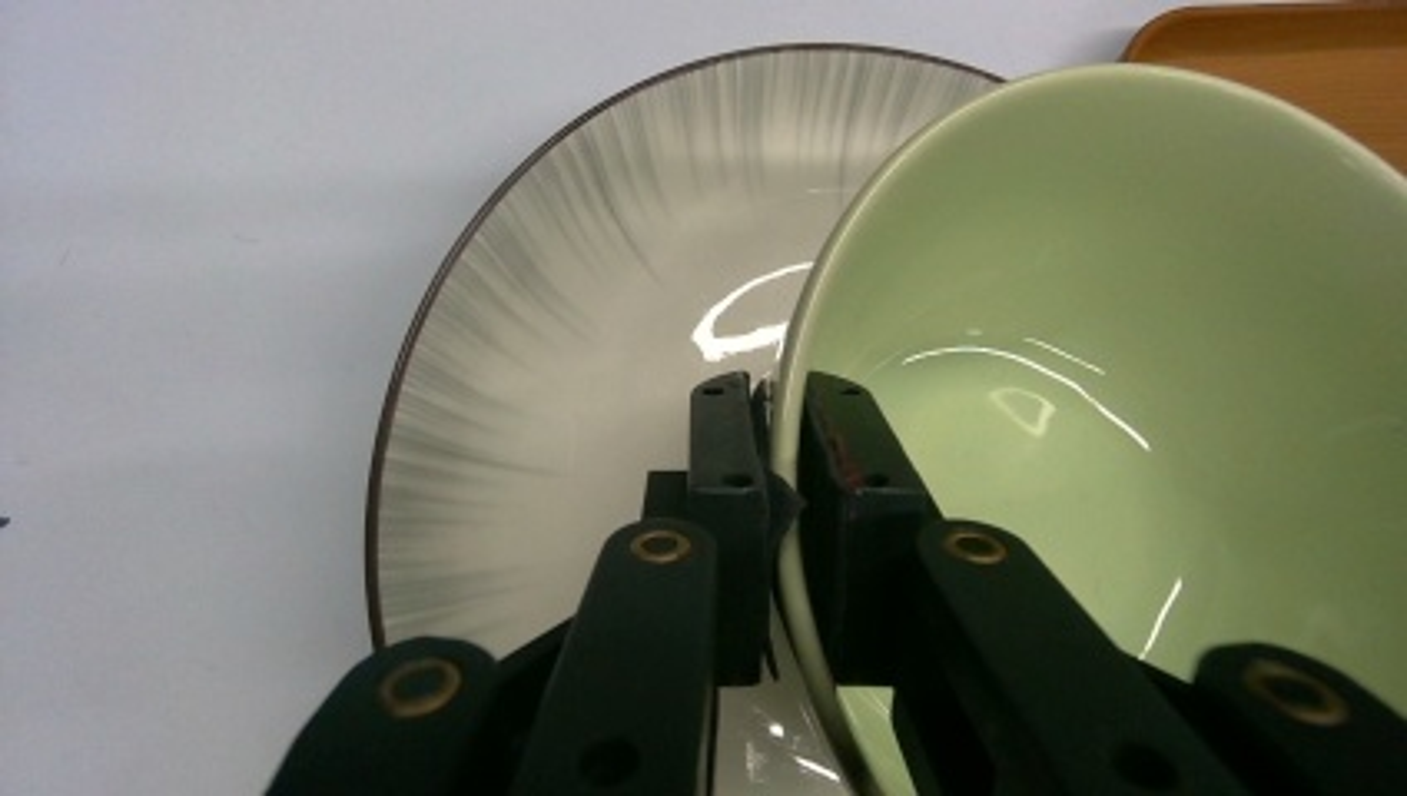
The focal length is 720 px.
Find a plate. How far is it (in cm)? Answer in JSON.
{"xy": [618, 286], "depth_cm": 14.4}
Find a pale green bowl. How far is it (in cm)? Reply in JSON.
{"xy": [1106, 293], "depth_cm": 12.3}
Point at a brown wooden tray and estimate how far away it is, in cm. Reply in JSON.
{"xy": [1315, 54], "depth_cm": 21.1}
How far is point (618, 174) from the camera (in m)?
0.14
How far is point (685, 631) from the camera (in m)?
0.06
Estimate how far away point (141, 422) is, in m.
0.13
